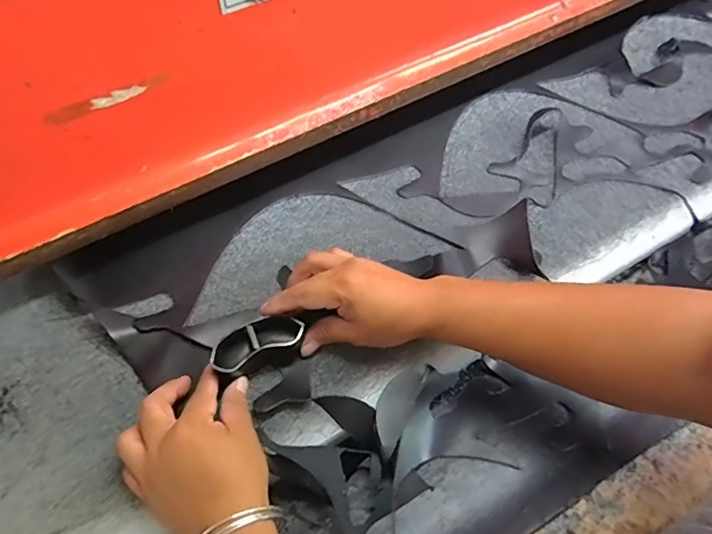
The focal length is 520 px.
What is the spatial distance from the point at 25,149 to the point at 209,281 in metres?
0.182

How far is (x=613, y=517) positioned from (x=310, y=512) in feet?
0.799

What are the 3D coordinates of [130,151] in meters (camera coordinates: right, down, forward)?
(-0.189, -0.096, 0.437)

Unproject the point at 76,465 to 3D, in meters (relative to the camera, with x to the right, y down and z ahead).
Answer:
(-0.219, 0.155, 0.408)

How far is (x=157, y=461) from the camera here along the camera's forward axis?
367 mm

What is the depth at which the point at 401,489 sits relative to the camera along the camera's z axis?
0.423 metres

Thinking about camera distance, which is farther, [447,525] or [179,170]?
[179,170]

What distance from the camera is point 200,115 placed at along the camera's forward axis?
452 millimetres

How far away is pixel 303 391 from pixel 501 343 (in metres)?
0.169

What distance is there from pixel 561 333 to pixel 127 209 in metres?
0.373

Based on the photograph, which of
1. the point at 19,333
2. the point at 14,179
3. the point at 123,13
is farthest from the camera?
the point at 19,333

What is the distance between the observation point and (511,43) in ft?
1.910

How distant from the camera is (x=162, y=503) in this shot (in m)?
0.368

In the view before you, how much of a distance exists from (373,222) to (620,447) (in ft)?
0.990

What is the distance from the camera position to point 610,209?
55.2cm

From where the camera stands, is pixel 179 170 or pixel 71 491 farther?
pixel 179 170

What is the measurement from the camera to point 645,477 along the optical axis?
432mm

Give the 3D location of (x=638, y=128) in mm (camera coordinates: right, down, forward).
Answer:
(332, -163, 614)

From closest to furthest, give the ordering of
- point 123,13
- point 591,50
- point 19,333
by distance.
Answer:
point 123,13 < point 19,333 < point 591,50

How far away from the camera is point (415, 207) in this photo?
54.7cm

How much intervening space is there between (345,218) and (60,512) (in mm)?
346

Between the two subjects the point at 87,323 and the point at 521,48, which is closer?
the point at 87,323

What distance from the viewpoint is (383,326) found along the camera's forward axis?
0.421 meters
